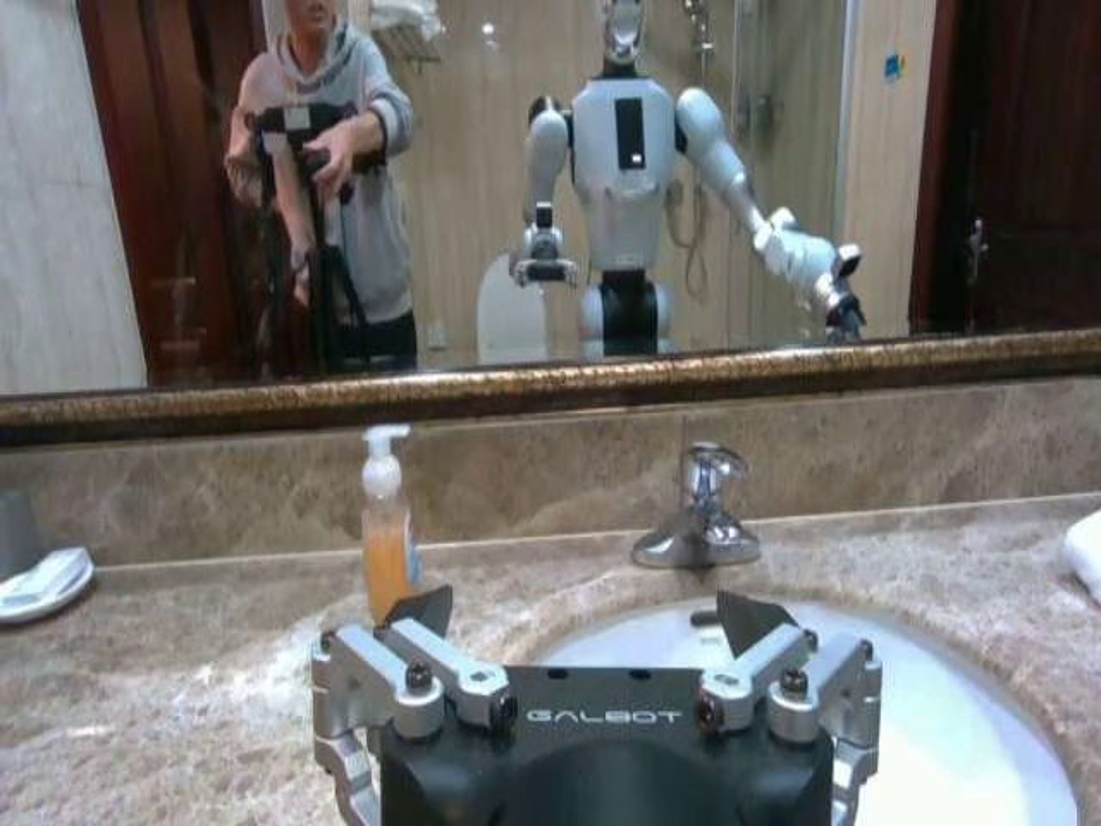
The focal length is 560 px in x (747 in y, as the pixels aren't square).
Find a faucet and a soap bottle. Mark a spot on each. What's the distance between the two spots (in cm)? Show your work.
Faucet: at (701, 534), depth ≈ 66.0 cm
Soap bottle: at (391, 572), depth ≈ 56.0 cm
Gap across the image ≈ 33.6 cm
Depth gap = 66.0 − 56.0 = 10.0 cm
Straight-line distance = √(gap across the image² + depth gap²) = √(33.6² + 10.0²) = 35.1 cm
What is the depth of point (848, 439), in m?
0.73
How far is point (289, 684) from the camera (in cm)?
48.6
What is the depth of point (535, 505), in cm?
73.1
